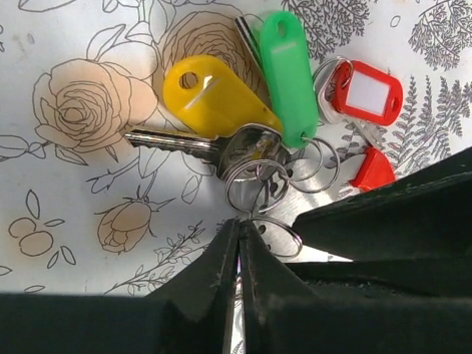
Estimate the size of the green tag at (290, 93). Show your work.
Real span ≈ 4.8 cm
Edge pixels: (277, 12), (300, 147)
Apparent span = √((300 - 277)² + (147 - 12)²) = 137 px
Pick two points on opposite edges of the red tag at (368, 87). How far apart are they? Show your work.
Real span ≈ 2.2 cm
Edge pixels: (359, 118), (375, 69)
Apparent span = √((375 - 359)² + (118 - 69)²) = 52 px
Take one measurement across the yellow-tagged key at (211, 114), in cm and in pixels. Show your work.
Real span ≈ 2.1 cm
Edge pixels: (195, 131), (243, 83)
Apparent span = √((243 - 195)² + (131 - 83)²) = 68 px
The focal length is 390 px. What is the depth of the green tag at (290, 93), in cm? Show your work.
Depth = focal length · real span / apparent span = 390 · 4.8 / 137 = 13.7 cm
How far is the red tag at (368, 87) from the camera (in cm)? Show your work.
Depth = focal length · real span / apparent span = 390 · 2.2 / 52 = 16.5 cm
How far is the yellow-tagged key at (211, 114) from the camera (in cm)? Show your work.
Depth = focal length · real span / apparent span = 390 · 2.1 / 68 = 12.0 cm
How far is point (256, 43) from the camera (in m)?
0.131
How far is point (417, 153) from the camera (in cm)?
20.7
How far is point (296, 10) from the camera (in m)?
0.137
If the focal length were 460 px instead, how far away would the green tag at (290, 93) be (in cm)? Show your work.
Depth = focal length · real span / apparent span = 460 · 4.8 / 137 = 16.1 cm
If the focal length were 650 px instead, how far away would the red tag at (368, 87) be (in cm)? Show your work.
Depth = focal length · real span / apparent span = 650 · 2.2 / 52 = 27.5 cm
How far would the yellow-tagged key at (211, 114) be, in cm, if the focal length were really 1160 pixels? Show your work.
Depth = focal length · real span / apparent span = 1160 · 2.1 / 68 = 35.8 cm
